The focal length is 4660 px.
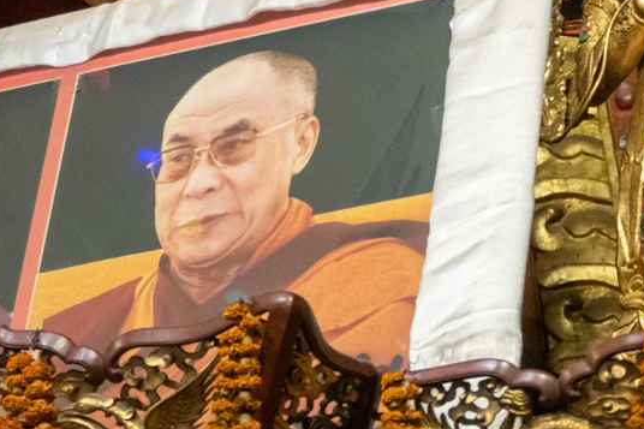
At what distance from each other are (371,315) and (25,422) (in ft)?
3.83

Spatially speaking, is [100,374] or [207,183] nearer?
[100,374]

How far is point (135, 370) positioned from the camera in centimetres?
490

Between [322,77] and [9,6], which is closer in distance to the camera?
[322,77]

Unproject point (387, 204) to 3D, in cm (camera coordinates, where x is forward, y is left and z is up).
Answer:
(617, -9, 1)

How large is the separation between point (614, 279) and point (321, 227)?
1033 millimetres

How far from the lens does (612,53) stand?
270 inches

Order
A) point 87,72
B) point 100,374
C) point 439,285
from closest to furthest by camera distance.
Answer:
point 100,374
point 439,285
point 87,72

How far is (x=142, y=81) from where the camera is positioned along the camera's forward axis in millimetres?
6817

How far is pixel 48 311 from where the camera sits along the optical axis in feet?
21.2

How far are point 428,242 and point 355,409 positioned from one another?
40.9 inches

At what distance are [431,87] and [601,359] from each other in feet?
5.48

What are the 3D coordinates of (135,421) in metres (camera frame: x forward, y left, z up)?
(4.88, 0.20, -0.22)

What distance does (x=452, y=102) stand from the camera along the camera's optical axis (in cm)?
622

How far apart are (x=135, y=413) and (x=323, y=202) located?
1.40 metres

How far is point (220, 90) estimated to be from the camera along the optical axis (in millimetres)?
6606

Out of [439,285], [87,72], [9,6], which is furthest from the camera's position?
[9,6]

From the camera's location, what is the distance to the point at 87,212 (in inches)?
260

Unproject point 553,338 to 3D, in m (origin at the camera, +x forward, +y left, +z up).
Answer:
(7.11, -0.35, -0.19)

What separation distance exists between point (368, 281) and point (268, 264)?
0.20 meters

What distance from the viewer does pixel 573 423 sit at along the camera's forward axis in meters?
4.73

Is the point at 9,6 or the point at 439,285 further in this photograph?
the point at 9,6

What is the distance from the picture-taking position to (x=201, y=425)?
4.87 m
